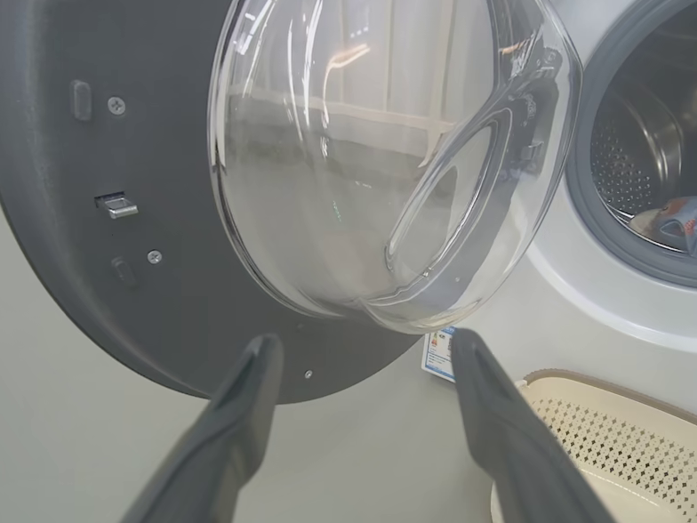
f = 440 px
**Could you estimate how far the surface at (229, 186) is from the camera?**
0.247 m

**So is the surface at (280, 76) further from the camera than 0.3 m, would you say? Return a boolean.**
False

**The surface at (378, 486) is less than 0.4 m from camera, true? Return a boolean.**
False

**Seen from the camera, which is farther off, the surface at (180, 282) or the surface at (49, 221)?**
The surface at (180, 282)

**Which of these is closer to the viewer: the surface at (71, 397) or the surface at (49, 67)?**
The surface at (49, 67)

